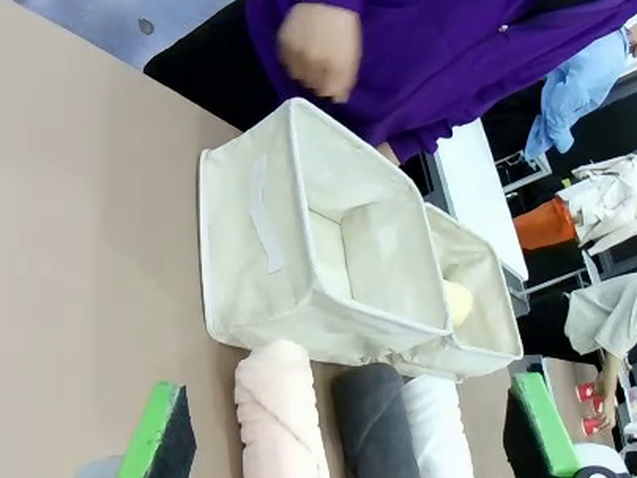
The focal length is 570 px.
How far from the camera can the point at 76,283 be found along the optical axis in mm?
430

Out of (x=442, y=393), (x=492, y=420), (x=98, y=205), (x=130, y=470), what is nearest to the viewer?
(x=130, y=470)

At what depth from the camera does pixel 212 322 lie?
53.2cm

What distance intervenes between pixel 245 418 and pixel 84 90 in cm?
34.1

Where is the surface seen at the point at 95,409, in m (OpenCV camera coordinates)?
(-0.170, 0.129, 0.399)

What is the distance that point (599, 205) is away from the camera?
2920 mm

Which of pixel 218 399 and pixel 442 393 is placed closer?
pixel 218 399

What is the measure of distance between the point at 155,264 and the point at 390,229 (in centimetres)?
35.4

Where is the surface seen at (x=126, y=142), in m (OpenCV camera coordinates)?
(-0.187, -0.093, 0.532)

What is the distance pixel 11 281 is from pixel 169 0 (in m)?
1.957

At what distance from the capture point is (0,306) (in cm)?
36.5

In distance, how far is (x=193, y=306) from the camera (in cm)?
52.8

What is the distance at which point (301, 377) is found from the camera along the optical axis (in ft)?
1.669

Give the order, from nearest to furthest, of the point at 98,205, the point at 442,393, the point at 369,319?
the point at 98,205 < the point at 369,319 < the point at 442,393

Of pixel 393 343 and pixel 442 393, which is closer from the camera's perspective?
pixel 393 343

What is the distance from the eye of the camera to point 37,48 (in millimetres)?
471

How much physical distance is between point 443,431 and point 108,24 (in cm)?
164.9

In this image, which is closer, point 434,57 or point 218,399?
point 218,399

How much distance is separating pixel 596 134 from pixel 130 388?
493.1 cm

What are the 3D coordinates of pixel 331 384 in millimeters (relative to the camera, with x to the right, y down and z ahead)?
(15, 171, 658)

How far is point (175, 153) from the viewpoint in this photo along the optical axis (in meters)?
0.585

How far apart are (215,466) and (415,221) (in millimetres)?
419

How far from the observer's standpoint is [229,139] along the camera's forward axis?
673 millimetres
